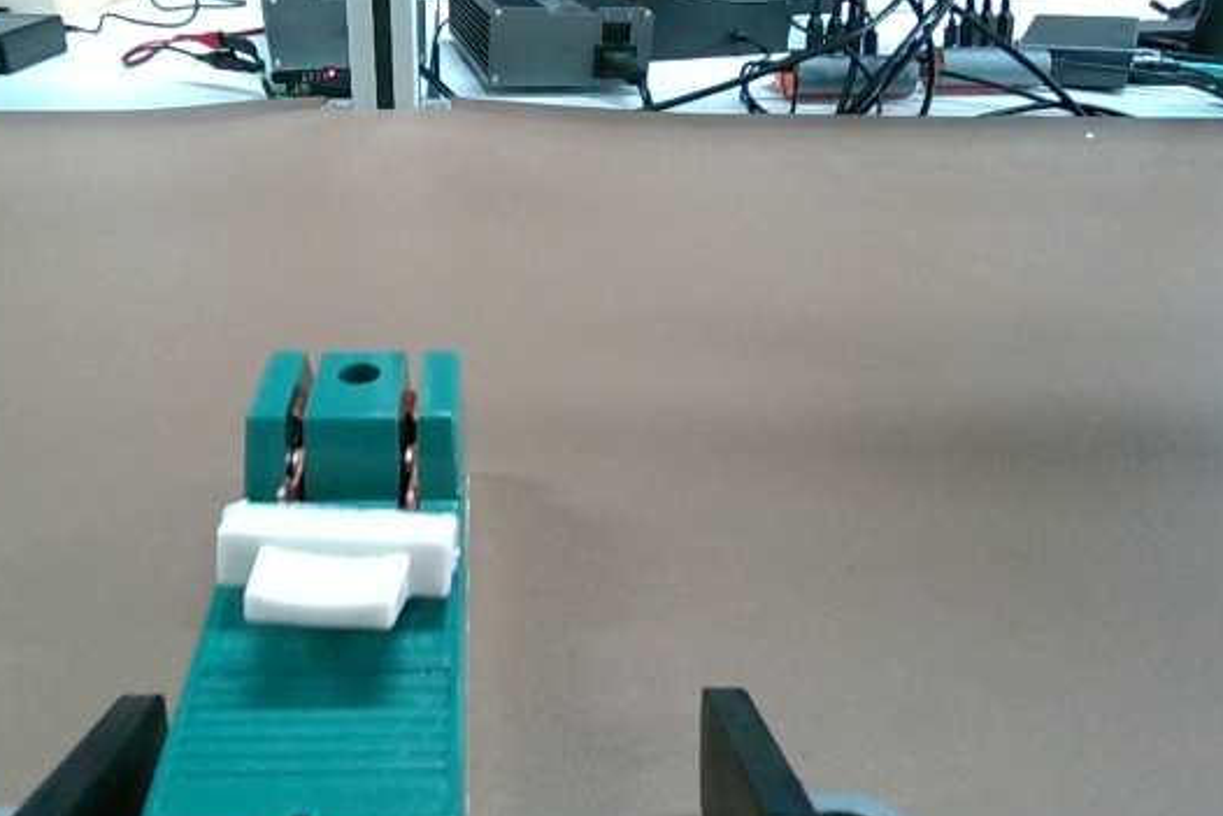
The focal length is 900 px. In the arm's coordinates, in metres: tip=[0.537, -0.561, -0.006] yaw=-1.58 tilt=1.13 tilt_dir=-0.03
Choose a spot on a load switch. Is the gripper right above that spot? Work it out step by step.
Load switch: at (329, 710)
Spot straight below the gripper: (438, 710)
Error right in the picture: about -0.015 m
Error up in the picture: about -0.023 m
Picture right, in the arm's axes = (cos(yaw), sin(yaw)) = (cos(-1.58), sin(-1.58)) = (-0.009, -1.000)
Picture up, in the arm's axes = (-sin(yaw), cos(yaw)) = (1.000, -0.009)
Move = error right * picture right + error up * picture up = -0.015 * (-0.009, -1.000) + (-0.023) * (1.000, -0.009) = (-0.023, 0.015) m
Goal = tip + move = (0.537, -0.561) + (-0.023, 0.015) = (0.514, -0.546) m
Length of the move = sqrt((-0.023)^2 + 0.015^2) = 0.027 m
Lined up (within 0.02 m)? 0.027 >= 0.02, so no
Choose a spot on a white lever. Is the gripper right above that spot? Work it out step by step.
White lever: at (338, 568)
Spot straight below the gripper: (438, 710)
Error right in the picture: about -0.015 m
Error up in the picture: about -0.007 m (measured in the arm's xy plane; from this camera angle, the point appears above the landing spot)
Picture right, in the arm's axes = (cos(yaw), sin(yaw)) = (cos(-1.58), sin(-1.58)) = (-0.009, -1.000)
Picture up, in the arm's axes = (-sin(yaw), cos(yaw)) = (1.000, -0.009)
Move = error right * picture right + error up * picture up = -0.015 * (-0.009, -1.000) + (-0.007) * (1.000, -0.009) = (-0.007, 0.015) m
Goal = tip + move = (0.537, -0.561) + (-0.007, 0.015) = (0.530, -0.546) m
Length of the move = sqrt((-0.007)^2 + 0.015^2) = 0.017 m
Lined up (within 0.02 m)? 0.017 < 0.02, so yes
